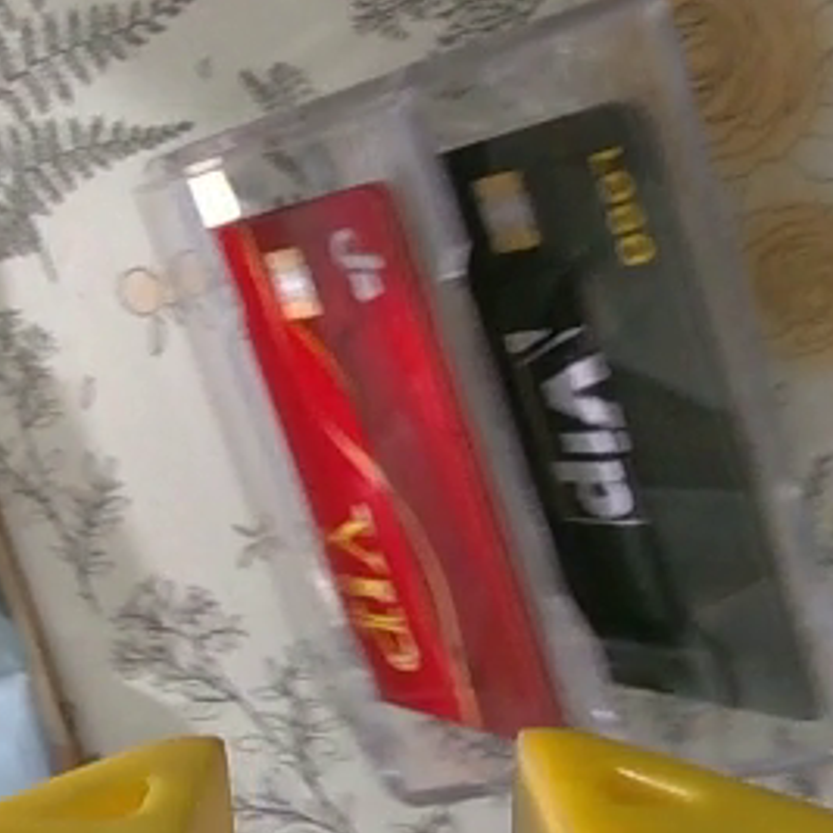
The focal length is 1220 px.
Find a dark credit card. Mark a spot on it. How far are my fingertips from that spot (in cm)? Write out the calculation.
Where the fingertips would meet: pixel (374, 790), depth ≈ 9.3 cm
Dark credit card: pixel (588, 297), depth ≈ 16.5 cm
Ahead = object depth - fingertip depth = 16.5 - 9.3 = 7.2 cm
Right of the fingertips ≈ 3.0 cm
Down from the fingertips ≈ -3.9 cm
Total distance = √(ahead² + right² + down²) = √(7.2² + 3.0² + (-3.9)²) = 8.7 cm
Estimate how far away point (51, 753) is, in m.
0.230
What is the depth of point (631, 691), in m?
0.185
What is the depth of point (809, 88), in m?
0.204
